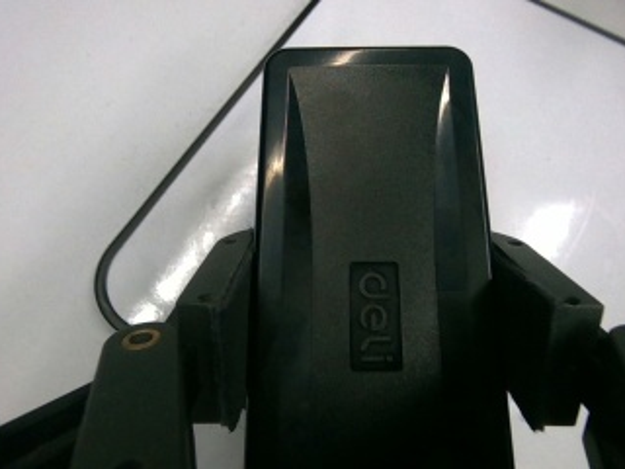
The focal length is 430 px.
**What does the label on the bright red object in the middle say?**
The object in the middle is black, not red, and its label says "deli".

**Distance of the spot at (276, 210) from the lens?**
About 0.083 m.

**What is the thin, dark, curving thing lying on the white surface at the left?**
a cable

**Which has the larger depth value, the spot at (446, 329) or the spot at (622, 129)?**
The spot at (622, 129).

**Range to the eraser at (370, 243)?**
About 0.079 m.

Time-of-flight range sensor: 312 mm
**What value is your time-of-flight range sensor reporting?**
My time-of-flight range sensor is reporting 312 mm.

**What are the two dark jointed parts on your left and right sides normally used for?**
gripping and holding objects

